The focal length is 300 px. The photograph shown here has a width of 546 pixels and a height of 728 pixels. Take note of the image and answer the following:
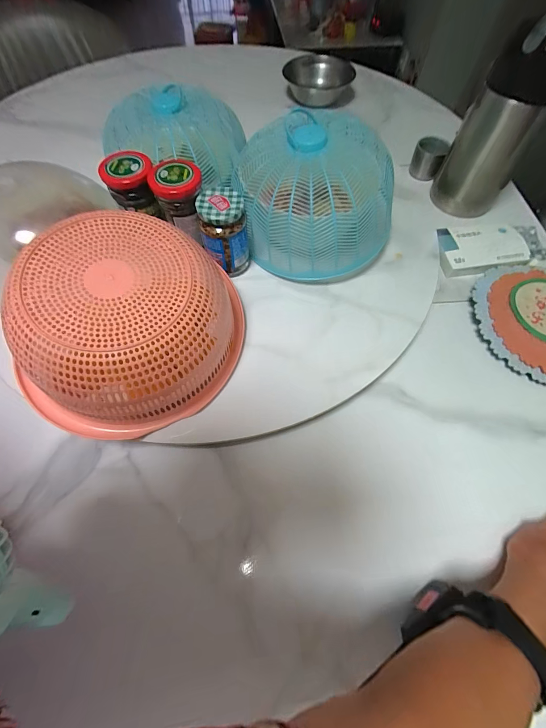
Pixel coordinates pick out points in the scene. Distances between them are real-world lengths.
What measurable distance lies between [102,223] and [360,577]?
0.440m

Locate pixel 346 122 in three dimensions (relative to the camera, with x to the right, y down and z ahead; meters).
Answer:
(0.090, -0.294, 0.367)

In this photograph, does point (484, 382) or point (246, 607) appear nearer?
point (246, 607)

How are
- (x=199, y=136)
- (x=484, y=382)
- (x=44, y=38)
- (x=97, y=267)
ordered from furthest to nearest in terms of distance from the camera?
(x=44, y=38) > (x=199, y=136) > (x=484, y=382) > (x=97, y=267)

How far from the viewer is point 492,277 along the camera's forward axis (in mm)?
459

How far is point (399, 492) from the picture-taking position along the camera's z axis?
347 millimetres

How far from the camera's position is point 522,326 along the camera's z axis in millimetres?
422

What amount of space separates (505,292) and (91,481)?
0.611 metres

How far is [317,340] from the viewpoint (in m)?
0.402

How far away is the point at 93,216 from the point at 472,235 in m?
0.545

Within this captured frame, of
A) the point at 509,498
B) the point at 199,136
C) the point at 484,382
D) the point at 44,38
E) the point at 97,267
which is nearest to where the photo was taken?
the point at 97,267

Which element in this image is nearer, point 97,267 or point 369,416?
point 97,267

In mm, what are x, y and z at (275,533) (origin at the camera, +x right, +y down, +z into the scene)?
(3, 184, 328)

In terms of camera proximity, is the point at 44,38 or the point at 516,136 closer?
the point at 516,136

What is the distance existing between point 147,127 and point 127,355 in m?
0.474

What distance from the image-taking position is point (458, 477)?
1.168 feet

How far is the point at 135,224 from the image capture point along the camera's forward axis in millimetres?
302

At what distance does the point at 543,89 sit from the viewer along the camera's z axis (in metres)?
0.398

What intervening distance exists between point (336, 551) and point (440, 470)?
15.6cm

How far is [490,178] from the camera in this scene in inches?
19.56

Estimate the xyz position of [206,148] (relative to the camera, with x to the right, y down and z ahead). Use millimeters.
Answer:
(-115, -370, 519)

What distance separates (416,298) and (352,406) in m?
0.185

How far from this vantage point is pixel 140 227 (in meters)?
0.301
